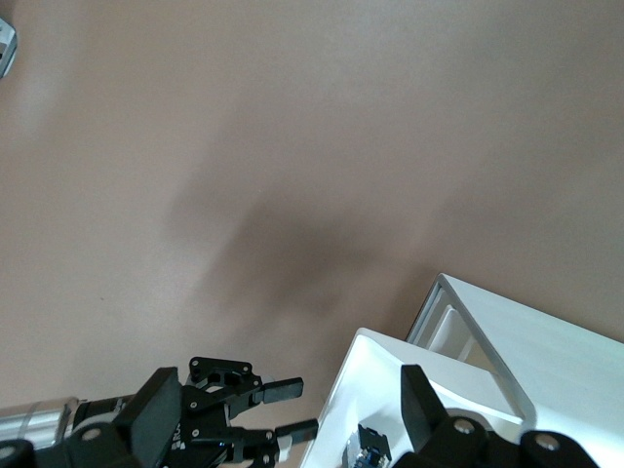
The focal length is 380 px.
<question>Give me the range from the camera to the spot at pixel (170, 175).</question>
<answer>Around 20.1 in.</answer>
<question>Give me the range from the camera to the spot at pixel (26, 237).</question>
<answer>Around 21.6 in.</answer>
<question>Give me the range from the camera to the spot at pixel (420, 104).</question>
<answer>Around 18.4 in.</answer>
